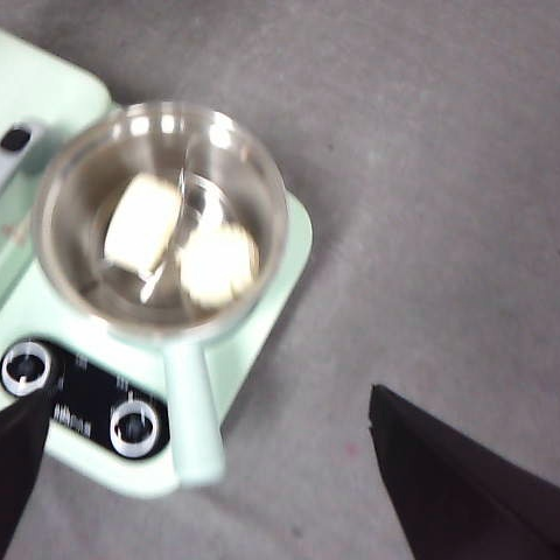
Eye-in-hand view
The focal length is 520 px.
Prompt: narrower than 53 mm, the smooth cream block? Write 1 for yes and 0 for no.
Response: 1

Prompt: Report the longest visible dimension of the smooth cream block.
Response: 62 mm

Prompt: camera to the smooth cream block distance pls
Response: 331 mm

